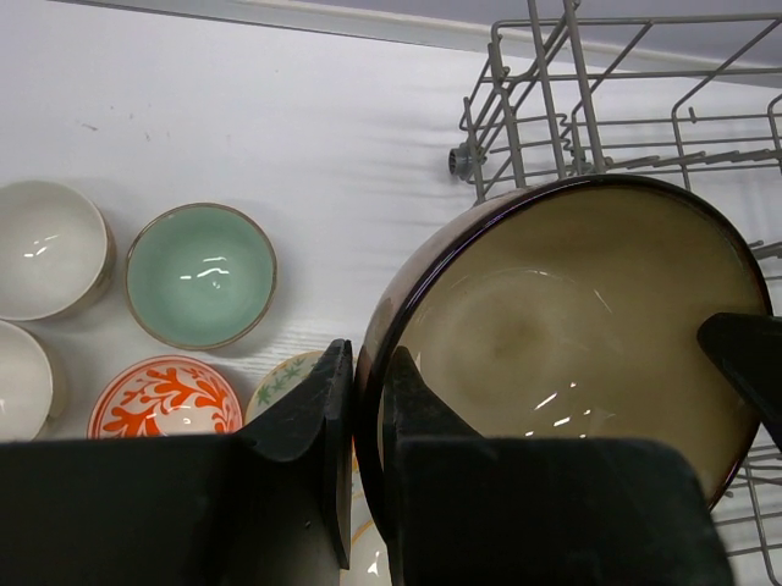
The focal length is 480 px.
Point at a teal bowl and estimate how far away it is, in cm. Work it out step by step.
Location: (202, 263)
Endpoints: (126, 276), (275, 276)
Size in pixels = 275 - 126 = 149 px
Physical size ≈ 11.8 cm
Distance = focal length · physical size / size in pixels = 480 · 11.8 / 149 = 38.0 cm
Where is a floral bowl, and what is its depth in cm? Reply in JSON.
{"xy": [166, 396], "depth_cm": 40.4}
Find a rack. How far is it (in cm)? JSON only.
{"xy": [588, 121], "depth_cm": 23.7}
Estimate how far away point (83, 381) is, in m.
0.413
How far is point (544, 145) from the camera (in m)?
0.481
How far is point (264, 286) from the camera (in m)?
0.399
